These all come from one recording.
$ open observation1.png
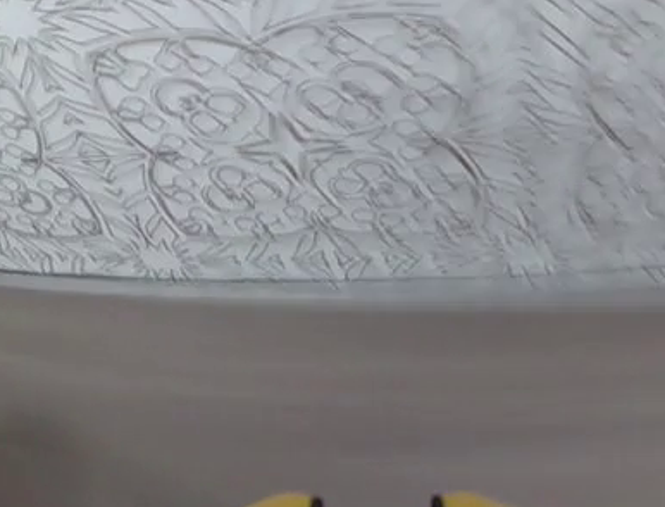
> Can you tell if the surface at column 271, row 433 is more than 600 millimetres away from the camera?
No.
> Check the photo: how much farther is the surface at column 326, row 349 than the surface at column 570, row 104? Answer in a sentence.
The camera's distance to the surface at column 326, row 349 is greater than its distance to the surface at column 570, row 104 by 106 millimetres.
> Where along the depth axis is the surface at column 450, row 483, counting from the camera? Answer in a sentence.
The depth at the surface at column 450, row 483 is 365 millimetres.
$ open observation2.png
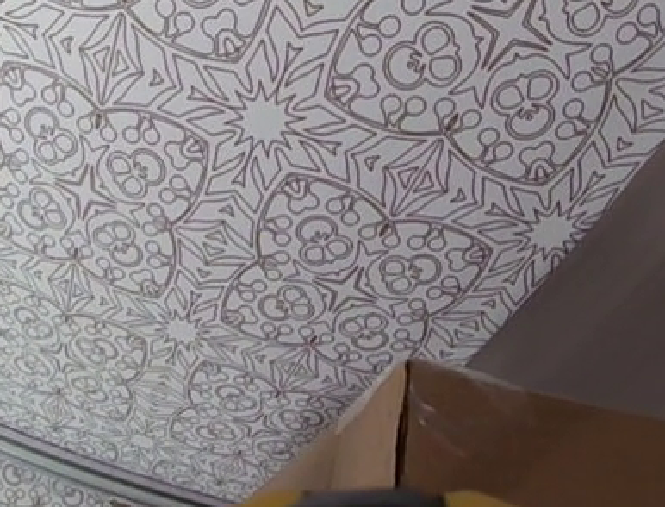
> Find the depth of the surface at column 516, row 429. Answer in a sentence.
Along the camera's viewing axis, the surface at column 516, row 429 is 203 millimetres out.
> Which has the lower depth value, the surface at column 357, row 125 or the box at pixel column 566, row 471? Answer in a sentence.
Between the surface at column 357, row 125 and the box at pixel column 566, row 471, the one more in the foreground is the box at pixel column 566, row 471.
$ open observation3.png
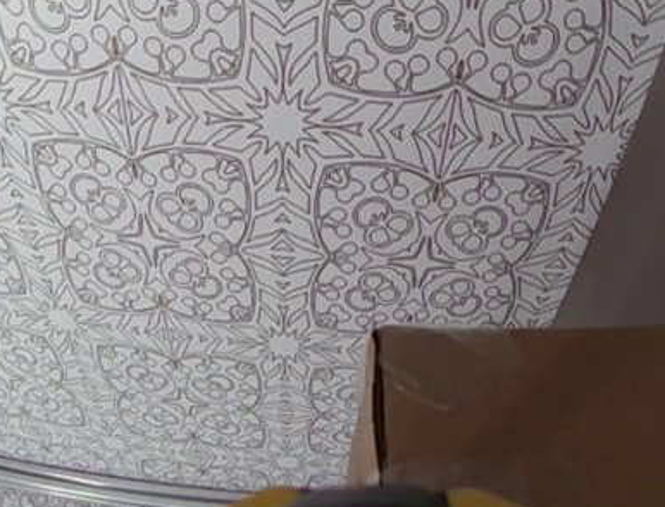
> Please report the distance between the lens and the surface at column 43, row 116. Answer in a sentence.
In camera coordinates, the surface at column 43, row 116 has a depth of 456 millimetres.
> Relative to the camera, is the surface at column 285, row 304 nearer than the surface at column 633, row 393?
No.
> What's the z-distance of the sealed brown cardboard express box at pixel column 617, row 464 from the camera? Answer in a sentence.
The range from the camera to the sealed brown cardboard express box at pixel column 617, row 464 is 196 millimetres.
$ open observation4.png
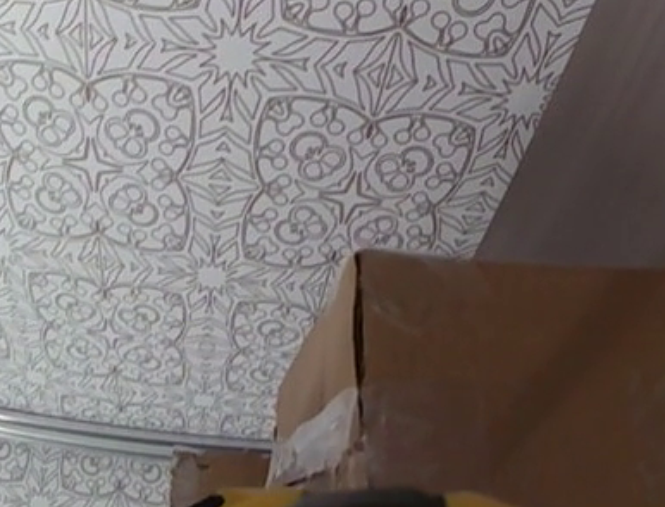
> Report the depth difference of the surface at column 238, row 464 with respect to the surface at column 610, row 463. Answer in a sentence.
From the camera, the surface at column 238, row 464 is more distant than the surface at column 610, row 463 by 309 millimetres.
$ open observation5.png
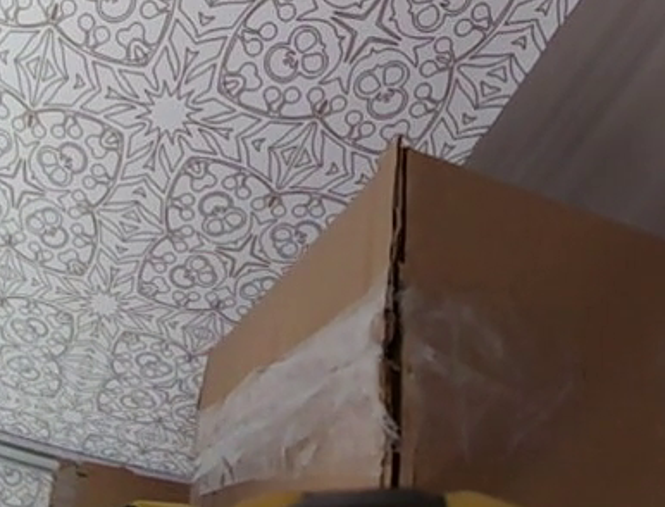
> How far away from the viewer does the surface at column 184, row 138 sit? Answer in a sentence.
The camera sees the surface at column 184, row 138 at a depth of 541 millimetres.
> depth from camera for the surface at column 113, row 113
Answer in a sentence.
In camera coordinates, the surface at column 113, row 113 has a depth of 522 millimetres.
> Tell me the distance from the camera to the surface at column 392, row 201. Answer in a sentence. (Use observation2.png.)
Relative to the camera, the surface at column 392, row 201 sits at a depth of 476 millimetres.
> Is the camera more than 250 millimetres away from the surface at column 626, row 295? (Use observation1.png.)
Yes.
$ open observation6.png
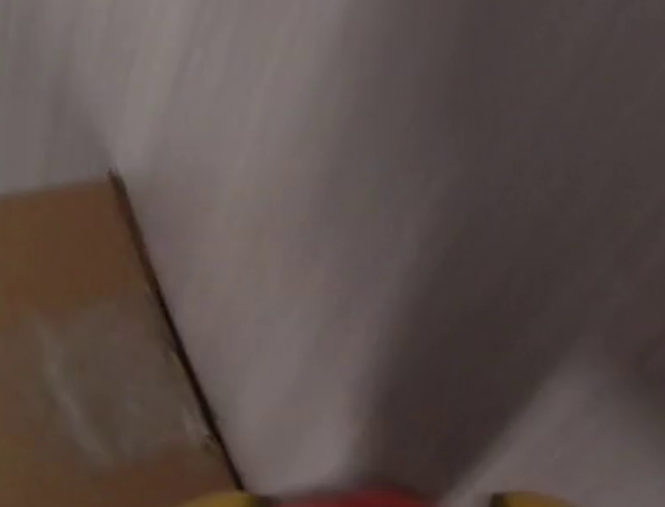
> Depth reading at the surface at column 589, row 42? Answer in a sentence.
Looking through the camera, the surface at column 589, row 42 is about 90 millimetres away.
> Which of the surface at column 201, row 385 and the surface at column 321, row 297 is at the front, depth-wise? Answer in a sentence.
Of the surface at column 201, row 385 and the surface at column 321, row 297, the camera is closer to the surface at column 321, row 297.
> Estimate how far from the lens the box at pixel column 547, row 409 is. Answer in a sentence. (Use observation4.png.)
From where the picture was taken, the box at pixel column 547, row 409 is about 221 millimetres away.
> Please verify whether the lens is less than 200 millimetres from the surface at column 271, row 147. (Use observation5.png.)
No.
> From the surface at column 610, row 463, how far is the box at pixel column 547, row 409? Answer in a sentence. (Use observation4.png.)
The distance from the surface at column 610, row 463 to the box at pixel column 547, row 409 is 30 millimetres.
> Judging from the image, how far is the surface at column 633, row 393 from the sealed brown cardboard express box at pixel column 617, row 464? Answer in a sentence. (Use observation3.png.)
The estimated distance from the sealed brown cardboard express box at pixel column 617, row 464 to the surface at column 633, row 393 is 26 millimetres.
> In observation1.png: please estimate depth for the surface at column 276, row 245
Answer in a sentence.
The distance from the camera to the surface at column 276, row 245 comes out to 452 millimetres.
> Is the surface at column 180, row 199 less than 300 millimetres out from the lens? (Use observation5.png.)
No.
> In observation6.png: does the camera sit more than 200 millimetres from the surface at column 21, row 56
Yes.
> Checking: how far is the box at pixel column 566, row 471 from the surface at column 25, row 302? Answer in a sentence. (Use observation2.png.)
distance from the box at pixel column 566, row 471 to the surface at column 25, row 302 is roughly 551 millimetres
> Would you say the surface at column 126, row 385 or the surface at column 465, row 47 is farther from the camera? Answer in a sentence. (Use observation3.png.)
Out of the surface at column 126, row 385 and the surface at column 465, row 47, the one further from the camera is the surface at column 126, row 385.
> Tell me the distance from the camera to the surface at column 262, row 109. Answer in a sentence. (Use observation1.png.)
In camera coordinates, the surface at column 262, row 109 has a depth of 354 millimetres.
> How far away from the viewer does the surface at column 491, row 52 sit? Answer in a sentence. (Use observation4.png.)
The surface at column 491, row 52 is at a depth of 462 millimetres.
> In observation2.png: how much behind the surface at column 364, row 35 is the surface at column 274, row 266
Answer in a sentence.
The distance from the camera to the surface at column 274, row 266 minus the distance to the surface at column 364, row 35 comes out to 149 millimetres.
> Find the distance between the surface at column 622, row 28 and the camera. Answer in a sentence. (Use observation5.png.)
From where the picture was taken, the surface at column 622, row 28 is about 380 millimetres away.
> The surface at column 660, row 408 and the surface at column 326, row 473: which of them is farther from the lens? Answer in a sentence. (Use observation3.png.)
Comparing how far the surface at column 660, row 408 and the surface at column 326, row 473 are from the camera, the farther is the surface at column 326, row 473.
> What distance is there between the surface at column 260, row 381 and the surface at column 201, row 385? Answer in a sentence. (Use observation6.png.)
The 3D distance between the surface at column 260, row 381 and the surface at column 201, row 385 comes to 36 millimetres.
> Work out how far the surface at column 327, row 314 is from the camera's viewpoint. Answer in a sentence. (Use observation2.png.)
The distance from the camera to the surface at column 327, row 314 comes out to 572 millimetres.
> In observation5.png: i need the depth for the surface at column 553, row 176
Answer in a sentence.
From the lens, the surface at column 553, row 176 is about 416 millimetres away.
